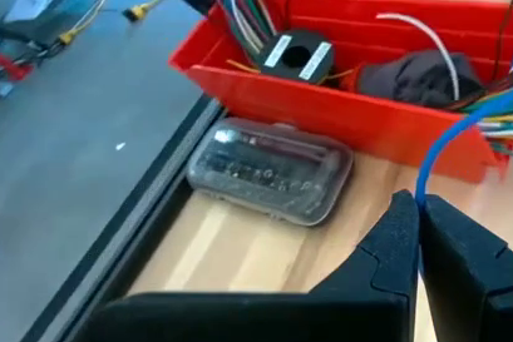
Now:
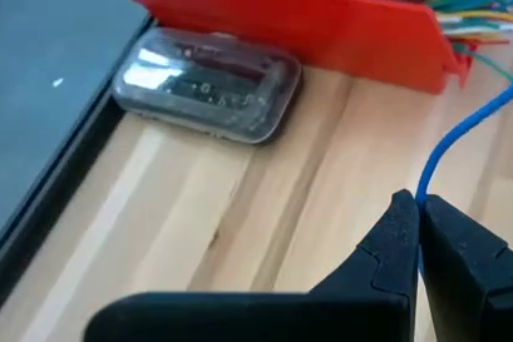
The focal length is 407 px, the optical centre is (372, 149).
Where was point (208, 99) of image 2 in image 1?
[270, 184]
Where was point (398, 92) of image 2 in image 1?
[441, 180]
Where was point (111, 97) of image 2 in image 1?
[184, 177]
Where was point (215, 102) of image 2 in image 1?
[275, 186]
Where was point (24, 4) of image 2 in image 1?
[100, 77]
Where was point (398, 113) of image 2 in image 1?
hidden
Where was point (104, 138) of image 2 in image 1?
[175, 214]
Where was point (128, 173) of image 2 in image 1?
[194, 247]
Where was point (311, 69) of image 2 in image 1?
[362, 157]
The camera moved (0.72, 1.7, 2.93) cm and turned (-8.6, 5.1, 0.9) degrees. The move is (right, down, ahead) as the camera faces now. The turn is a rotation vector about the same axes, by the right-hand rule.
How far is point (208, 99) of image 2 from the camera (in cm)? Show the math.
Same point in image 1: (270, 184)
Lens distortion: small
Without the rotation = (270, 184) rotated by (8.6, -5.1, -0.9) degrees = (231, 125)
Shift in y = 125 − 99 = 26 px
Pixels from centre = 125 − 149 = -24 px
Depth = (focal length × move down − pixels from centre × move ahead) ÷ shift = (407 × 1.7 − (-24) × 2.93) ÷ 26 = (691.9 − (-70.32)) ÷ 26 = 762.22 ÷ 26 = 29.3 cm
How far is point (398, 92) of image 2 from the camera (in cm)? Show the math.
Same point in image 1: (441, 180)
Lens distortion: small
Without the rotation = (441, 180) rotated by (8.6, -5.1, -0.9) degrees = (404, 118)
Shift in y = 118 − 92 = 26 px
Pixels from centre = 118 − 149 = -31 px
Depth = (focal length × move down − pixels from centre × move ahead) ÷ shift = (407 × 1.7 − (-31) × 2.93) ÷ 26 = (691.9 − (-90.83)) ÷ 26 = 782.73 ÷ 26 = 30.1 cm
